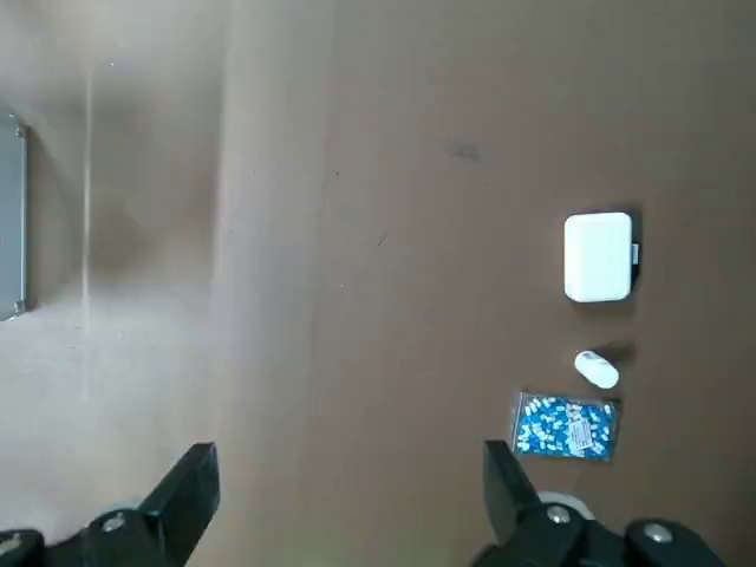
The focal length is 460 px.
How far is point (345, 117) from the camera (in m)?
0.557
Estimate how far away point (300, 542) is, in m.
0.647
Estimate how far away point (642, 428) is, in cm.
62.3
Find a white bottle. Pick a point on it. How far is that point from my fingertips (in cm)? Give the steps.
Where the fingertips would meet: pixel (354, 445), depth ≈ 15.6 cm
White bottle: pixel (594, 366), depth ≈ 57.2 cm
Ahead = object depth - fingertip depth = 57.2 - 15.6 = 41.6 cm
Right of the fingertips ≈ 27.9 cm
Down from the fingertips ≈ 4.8 cm
Distance = √(ahead² + right² + down²) = √(41.6² + 27.9² + 4.8²) = 50.3 cm
